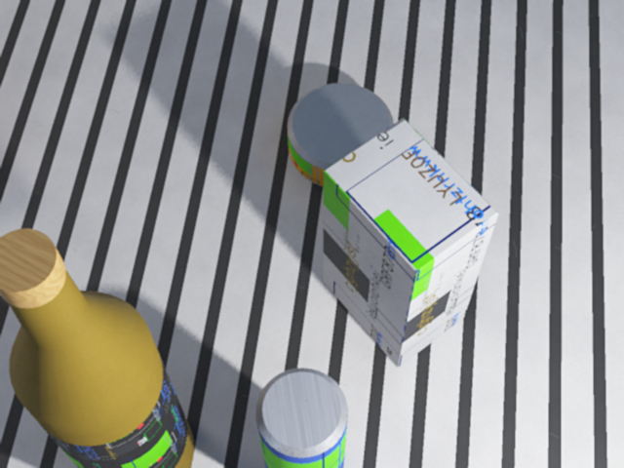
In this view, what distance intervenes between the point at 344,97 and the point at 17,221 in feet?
0.92

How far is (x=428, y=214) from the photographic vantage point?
0.57m

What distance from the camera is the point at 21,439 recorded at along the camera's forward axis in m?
0.68

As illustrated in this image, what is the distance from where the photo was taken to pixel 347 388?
690 millimetres

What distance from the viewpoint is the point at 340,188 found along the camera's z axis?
58.2 cm

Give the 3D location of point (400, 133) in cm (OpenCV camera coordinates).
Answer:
(5.5, -6.3, 60.1)

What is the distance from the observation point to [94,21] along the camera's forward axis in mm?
853

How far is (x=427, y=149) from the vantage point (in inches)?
23.41

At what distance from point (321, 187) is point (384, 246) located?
0.20 m

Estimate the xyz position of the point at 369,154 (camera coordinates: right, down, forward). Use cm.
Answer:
(3.5, -4.9, 59.3)

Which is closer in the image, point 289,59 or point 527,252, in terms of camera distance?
point 527,252

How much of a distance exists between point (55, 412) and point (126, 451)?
0.07m

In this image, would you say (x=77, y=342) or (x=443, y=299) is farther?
(x=443, y=299)

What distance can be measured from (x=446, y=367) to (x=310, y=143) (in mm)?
201

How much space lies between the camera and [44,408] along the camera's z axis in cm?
48.3

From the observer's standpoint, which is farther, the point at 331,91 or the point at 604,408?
the point at 331,91

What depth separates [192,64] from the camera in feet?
2.72

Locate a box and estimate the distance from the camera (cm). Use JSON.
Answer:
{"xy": [403, 240], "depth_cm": 56.5}
